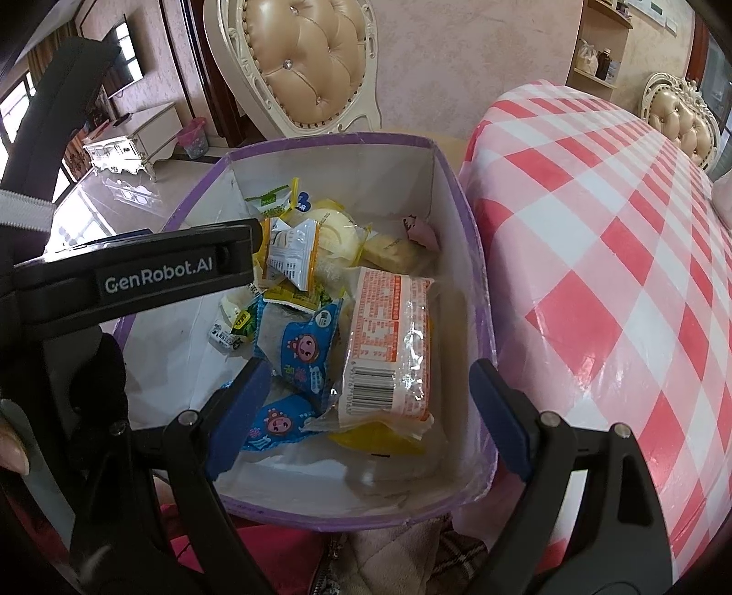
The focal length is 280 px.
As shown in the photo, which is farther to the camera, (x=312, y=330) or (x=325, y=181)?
(x=325, y=181)

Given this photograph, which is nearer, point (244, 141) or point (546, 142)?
point (546, 142)

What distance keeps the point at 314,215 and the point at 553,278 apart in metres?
0.22

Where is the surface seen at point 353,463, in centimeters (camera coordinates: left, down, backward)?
(1.4, 14.7, -20.2)

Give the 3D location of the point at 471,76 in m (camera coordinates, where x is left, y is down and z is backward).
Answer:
(-0.398, -0.825, -0.827)

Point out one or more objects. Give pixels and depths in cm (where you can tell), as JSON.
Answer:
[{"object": "purple-rimmed box", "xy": [481, 293], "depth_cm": 16.0}, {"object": "snacks", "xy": [389, 348], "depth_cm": 16.5}, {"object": "bench", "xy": [618, 275]}]

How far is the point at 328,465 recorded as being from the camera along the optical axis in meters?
0.20

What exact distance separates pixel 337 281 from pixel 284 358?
0.09 m

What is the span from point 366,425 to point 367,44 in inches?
34.56

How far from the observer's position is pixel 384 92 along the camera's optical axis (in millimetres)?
1053

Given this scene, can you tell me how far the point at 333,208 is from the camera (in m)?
0.30

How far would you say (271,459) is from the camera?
0.663 ft

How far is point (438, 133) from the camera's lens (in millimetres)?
1117

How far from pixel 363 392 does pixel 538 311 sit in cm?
11.3

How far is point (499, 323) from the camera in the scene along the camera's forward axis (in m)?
0.16

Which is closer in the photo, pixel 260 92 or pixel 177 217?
pixel 177 217

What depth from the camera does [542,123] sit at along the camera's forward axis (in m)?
0.29

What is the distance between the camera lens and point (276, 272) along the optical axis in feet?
0.80
